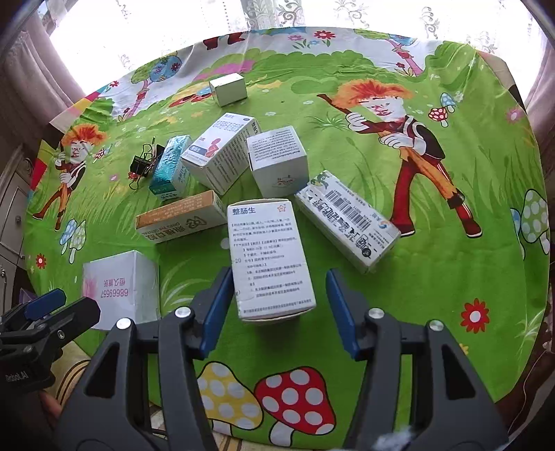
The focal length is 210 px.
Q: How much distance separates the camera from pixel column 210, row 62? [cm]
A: approximately 37.1 centimetres
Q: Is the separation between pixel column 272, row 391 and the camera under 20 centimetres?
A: yes
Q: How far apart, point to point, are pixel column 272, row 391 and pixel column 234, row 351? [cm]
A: approximately 4.0 centimetres
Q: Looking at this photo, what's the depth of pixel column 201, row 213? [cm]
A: approximately 15.4 centimetres
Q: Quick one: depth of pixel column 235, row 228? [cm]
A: approximately 11.8 centimetres
